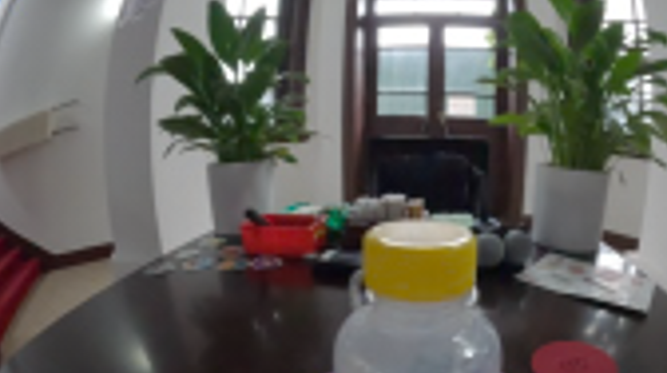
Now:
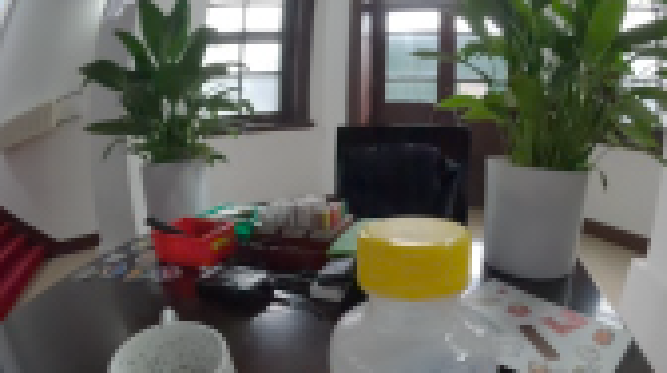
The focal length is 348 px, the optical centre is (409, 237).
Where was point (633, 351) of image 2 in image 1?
[657, 290]
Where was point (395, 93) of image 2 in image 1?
[386, 106]
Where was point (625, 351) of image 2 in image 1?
[652, 290]
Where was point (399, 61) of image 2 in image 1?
[390, 76]
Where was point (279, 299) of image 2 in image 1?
hidden
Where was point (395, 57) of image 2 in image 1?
[386, 72]
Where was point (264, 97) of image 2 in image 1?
hidden
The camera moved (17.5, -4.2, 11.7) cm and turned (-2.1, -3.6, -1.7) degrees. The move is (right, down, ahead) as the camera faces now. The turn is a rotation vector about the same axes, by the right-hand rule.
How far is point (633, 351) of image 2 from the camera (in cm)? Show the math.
Match in image 1: (657, 290)
Lens distortion: too large to triangulate
Estimated depth ≈ 29.8 cm
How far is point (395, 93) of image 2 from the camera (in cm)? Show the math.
Match in image 1: (386, 106)
Lens distortion: too large to triangulate
Estimated depth ≈ 345.5 cm
